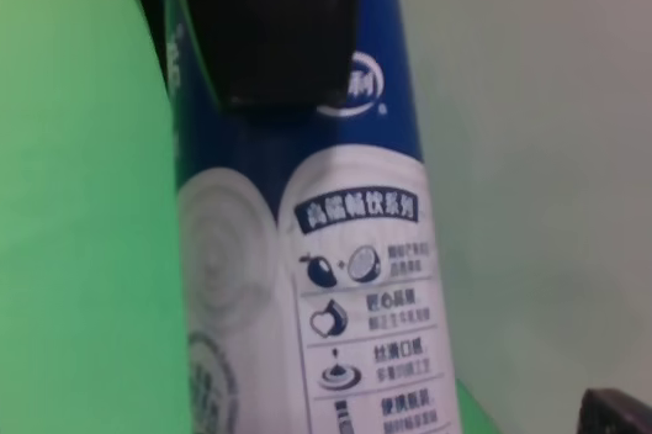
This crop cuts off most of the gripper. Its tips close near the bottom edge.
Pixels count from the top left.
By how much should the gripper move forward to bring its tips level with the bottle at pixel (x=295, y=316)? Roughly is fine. About 1 cm.
